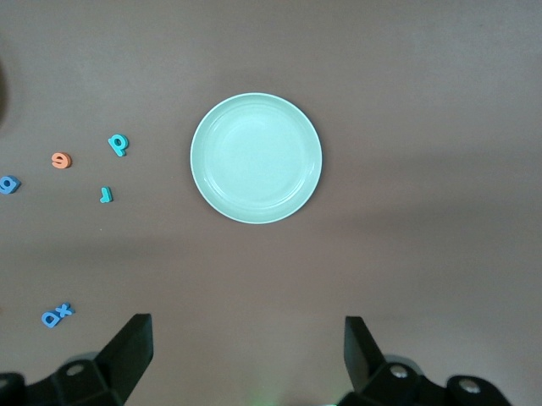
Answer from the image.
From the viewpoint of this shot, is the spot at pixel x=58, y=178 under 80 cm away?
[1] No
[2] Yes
2
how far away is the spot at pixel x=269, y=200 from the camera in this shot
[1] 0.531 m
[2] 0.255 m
1
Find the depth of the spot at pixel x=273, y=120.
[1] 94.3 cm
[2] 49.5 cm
2
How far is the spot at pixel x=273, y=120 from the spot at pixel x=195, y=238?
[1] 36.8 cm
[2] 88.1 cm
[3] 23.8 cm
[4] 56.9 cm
3
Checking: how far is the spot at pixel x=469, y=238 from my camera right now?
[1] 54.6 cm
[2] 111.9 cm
1
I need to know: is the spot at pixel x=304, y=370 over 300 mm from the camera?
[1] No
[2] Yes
2
